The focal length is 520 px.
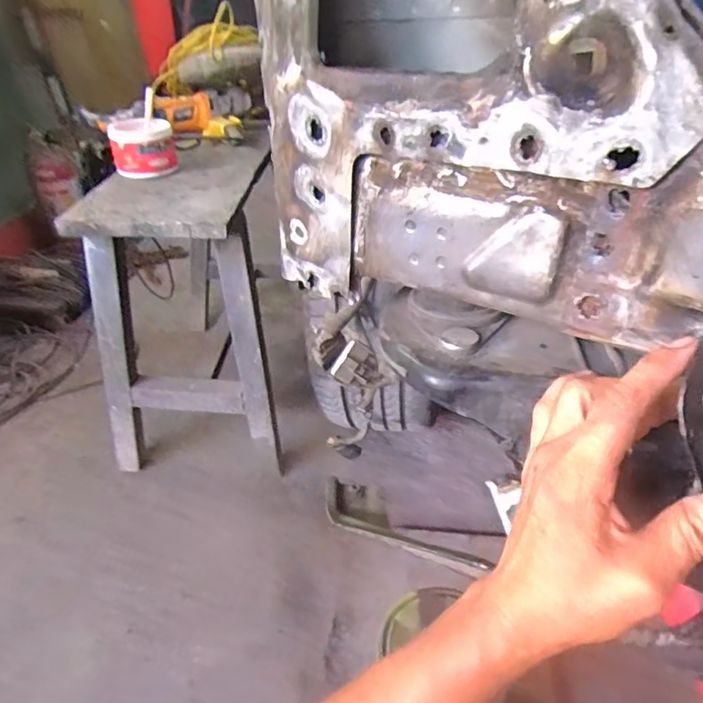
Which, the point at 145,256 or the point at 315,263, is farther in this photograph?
the point at 145,256

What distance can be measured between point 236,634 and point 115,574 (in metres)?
0.263

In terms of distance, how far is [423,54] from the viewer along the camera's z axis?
40.0cm

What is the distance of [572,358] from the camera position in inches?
13.71

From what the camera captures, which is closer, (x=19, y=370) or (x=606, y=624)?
(x=606, y=624)

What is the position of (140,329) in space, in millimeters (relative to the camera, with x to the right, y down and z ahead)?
(-669, -71, 1646)

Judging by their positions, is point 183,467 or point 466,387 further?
point 183,467

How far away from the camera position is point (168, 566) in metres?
0.998

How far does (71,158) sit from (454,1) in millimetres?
1976

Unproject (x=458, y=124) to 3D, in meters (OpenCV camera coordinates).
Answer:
(0.059, -0.126, 0.287)

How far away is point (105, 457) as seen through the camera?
118.3 centimetres

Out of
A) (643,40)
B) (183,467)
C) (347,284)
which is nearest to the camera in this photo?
(643,40)

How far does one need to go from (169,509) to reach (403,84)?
103.0 cm

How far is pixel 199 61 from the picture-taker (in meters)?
1.130

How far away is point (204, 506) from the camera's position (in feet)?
3.659

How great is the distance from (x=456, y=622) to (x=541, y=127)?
265 mm

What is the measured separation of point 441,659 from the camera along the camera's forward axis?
273 mm

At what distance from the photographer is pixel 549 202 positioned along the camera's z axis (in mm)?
287

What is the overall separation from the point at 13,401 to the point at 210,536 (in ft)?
2.411

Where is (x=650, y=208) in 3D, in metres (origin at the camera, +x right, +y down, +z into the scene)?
(0.145, -0.069, 0.252)

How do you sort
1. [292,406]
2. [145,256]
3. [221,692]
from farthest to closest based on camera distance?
[145,256] > [292,406] > [221,692]

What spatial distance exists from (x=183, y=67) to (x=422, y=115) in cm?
113.5

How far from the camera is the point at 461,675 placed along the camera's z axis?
0.863 ft
